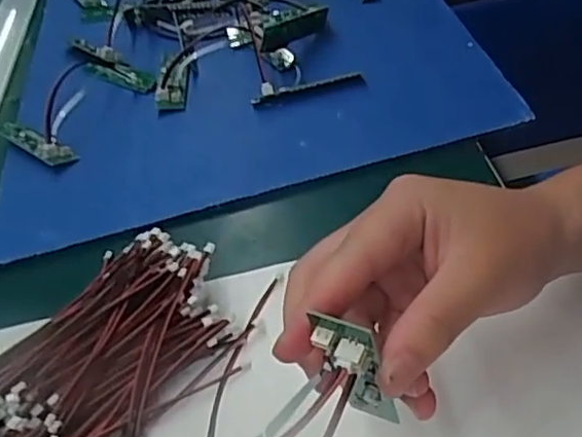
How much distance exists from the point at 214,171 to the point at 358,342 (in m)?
0.27

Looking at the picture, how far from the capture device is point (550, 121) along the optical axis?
1.04 metres

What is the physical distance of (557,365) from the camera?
0.29 m

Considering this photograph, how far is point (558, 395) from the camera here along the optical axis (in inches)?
11.00

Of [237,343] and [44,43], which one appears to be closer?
[237,343]

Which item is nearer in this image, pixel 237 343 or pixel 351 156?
pixel 237 343

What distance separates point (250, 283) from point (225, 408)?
0.08m

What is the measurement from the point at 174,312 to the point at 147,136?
0.20m

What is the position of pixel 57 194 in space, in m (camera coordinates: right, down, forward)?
(-0.153, -0.015, 0.464)

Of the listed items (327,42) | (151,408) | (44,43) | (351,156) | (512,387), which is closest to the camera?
(512,387)

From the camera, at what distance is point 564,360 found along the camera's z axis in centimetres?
28.8

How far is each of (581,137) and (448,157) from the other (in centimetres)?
75.7

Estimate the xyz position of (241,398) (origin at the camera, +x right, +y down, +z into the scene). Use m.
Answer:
(-0.023, 0.088, 0.323)

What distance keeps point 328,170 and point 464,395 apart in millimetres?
185

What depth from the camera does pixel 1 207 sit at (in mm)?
466

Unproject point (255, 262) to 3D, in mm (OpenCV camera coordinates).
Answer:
(-19, 26, 385)

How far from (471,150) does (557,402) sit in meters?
0.19

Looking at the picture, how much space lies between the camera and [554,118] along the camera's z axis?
1037mm

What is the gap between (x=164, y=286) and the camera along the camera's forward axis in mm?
343

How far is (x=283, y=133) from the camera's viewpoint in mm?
457

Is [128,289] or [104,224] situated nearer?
[128,289]

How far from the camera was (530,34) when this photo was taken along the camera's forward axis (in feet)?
3.06

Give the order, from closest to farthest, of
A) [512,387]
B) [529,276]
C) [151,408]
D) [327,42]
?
[529,276] → [512,387] → [151,408] → [327,42]
